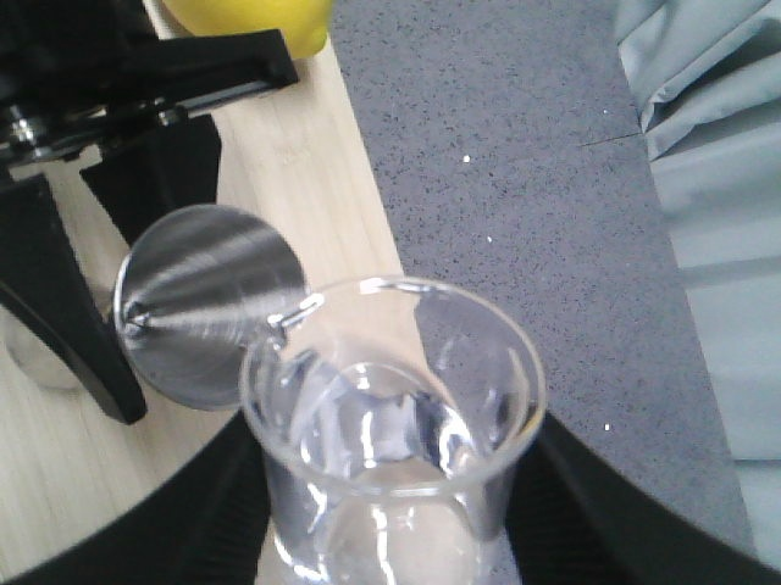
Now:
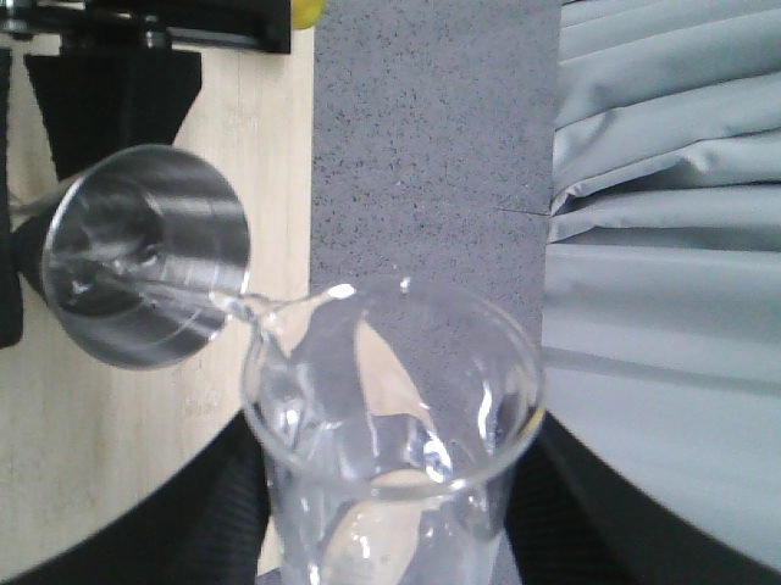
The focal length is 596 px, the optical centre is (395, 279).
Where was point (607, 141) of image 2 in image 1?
[677, 33]
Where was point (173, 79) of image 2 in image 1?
[195, 146]
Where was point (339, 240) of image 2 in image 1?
[425, 233]
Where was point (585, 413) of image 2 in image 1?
[754, 324]
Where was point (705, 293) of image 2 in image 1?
out of view
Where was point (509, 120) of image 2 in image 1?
[562, 53]
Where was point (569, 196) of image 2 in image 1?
[656, 105]
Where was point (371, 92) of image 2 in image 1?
[409, 82]
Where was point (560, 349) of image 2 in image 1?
[703, 265]
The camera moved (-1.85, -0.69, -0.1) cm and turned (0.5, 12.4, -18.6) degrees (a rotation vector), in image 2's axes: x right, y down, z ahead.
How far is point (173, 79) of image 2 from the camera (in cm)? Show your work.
In image 1: (195, 146)
Lens distortion: small
With the camera's turn undone = (195, 146) rotated by (-0.5, -12.4, 18.6) degrees = (101, 55)
Disparity in x = 101 - 173 = -72 px
Pixels from centre = 101 - 395 = -294 px
Depth = (focal length * move right - pixels from centre * move ahead) / disparity = (596 * (-1.85) - (-294) * (-0.1)) / (-72) = (-1102.6 - 29.4) / (-72) = -1132 / (-72) = 15.7 cm
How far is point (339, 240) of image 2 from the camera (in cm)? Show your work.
In image 1: (425, 233)
Lens distortion: small
With the camera's turn undone = (425, 233) rotated by (-0.5, -12.4, 18.6) degrees = (310, 229)
Disparity in x = 310 - 339 = -29 px
Pixels from centre = 310 - 395 = -85 px
Depth = (focal length * move right - pixels from centre * move ahead) / disparity = (596 * (-1.85) - (-85) * (-0.1)) / (-29) = (-1102.6 - 8.5) / (-29) = -1111.1 / (-29) = 38.3 cm
